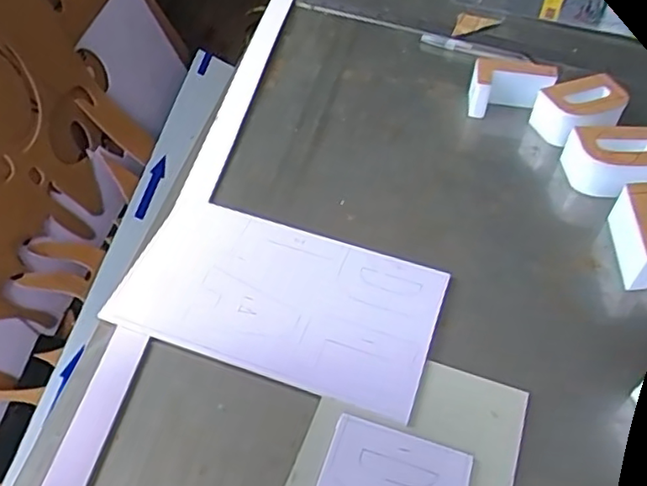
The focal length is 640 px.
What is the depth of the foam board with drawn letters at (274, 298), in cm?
50.7
